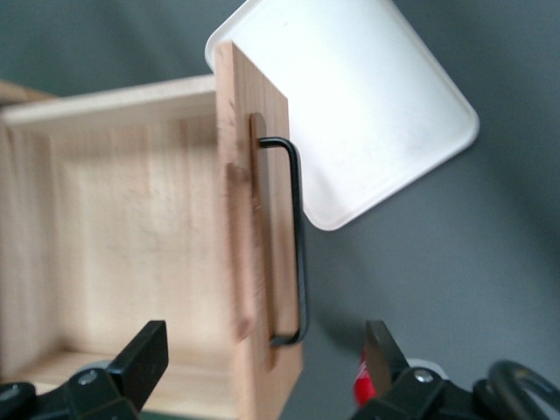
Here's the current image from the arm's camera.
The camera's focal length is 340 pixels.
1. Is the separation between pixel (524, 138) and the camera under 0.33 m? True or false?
false
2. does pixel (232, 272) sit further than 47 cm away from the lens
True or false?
false
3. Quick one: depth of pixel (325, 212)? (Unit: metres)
around 0.53 m
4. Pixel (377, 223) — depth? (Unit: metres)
around 0.51 m
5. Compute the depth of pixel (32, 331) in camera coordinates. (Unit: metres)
around 0.37 m
